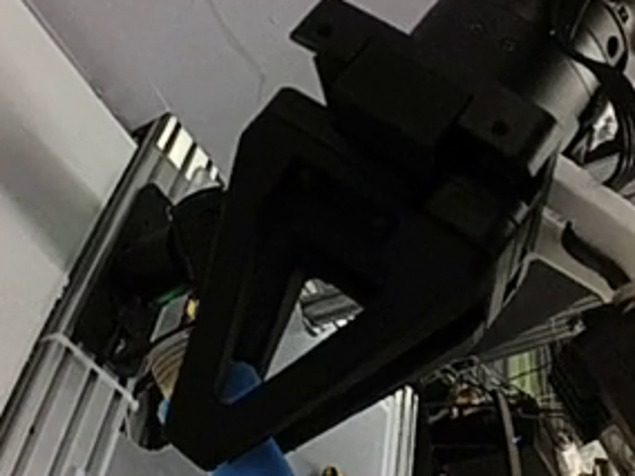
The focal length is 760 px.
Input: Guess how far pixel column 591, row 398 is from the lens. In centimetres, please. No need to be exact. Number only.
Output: 17
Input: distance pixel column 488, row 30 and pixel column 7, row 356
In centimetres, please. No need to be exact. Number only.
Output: 48
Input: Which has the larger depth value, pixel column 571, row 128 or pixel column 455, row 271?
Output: pixel column 571, row 128
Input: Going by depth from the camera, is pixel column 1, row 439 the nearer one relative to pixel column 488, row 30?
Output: No.
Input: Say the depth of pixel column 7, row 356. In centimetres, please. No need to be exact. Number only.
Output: 54
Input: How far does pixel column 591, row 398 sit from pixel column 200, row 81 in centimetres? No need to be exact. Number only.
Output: 64
